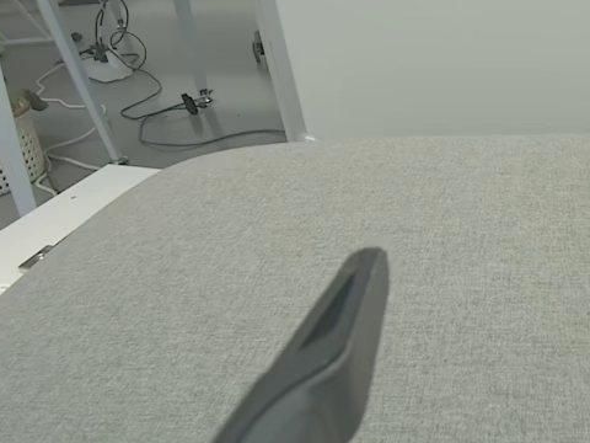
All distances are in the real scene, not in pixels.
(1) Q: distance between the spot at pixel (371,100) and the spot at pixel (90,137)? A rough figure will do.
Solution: 1065 millimetres
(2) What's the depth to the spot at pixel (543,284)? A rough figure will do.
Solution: 277 millimetres
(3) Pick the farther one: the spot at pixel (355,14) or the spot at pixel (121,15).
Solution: the spot at pixel (121,15)
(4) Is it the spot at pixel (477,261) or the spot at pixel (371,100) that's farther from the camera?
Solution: the spot at pixel (371,100)
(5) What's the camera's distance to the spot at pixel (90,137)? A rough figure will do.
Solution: 1646 millimetres
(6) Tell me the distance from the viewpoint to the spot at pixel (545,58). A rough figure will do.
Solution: 621 millimetres
